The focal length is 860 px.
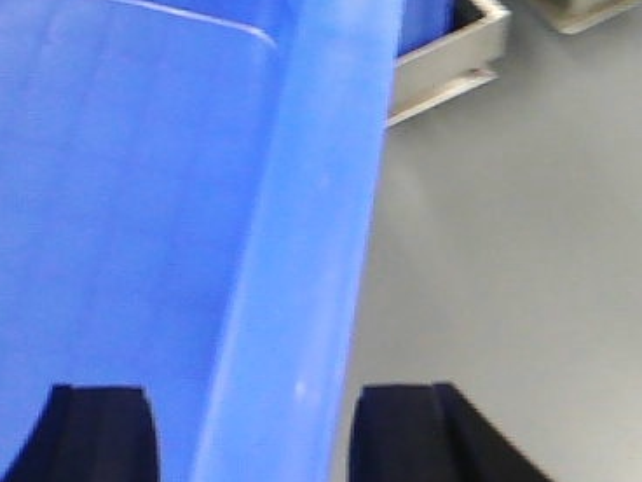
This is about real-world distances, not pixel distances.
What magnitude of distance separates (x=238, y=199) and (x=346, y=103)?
0.520 ft

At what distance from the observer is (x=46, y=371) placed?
0.856ft

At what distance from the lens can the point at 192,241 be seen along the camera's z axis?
11.84 inches

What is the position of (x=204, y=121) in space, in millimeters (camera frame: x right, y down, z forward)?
(-42, -44, 309)

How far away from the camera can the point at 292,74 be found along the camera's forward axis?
190 mm

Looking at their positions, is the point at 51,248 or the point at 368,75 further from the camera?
the point at 51,248

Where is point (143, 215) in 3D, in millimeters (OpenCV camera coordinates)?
(-61, -9, 290)

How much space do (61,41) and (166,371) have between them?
124 mm

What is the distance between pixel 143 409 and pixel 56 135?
20.5cm

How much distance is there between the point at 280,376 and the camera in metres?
0.124

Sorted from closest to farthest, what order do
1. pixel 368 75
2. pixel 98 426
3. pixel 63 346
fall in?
1. pixel 98 426
2. pixel 368 75
3. pixel 63 346

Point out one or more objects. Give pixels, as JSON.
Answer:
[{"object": "grey floor", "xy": [602, 341]}]

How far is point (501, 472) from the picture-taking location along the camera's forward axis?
3.60 inches

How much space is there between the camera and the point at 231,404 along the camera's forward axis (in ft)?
0.455

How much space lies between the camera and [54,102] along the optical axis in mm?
293

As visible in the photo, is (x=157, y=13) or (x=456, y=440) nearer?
(x=456, y=440)

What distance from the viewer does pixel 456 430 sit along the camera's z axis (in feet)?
0.329

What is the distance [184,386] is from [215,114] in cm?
9.9
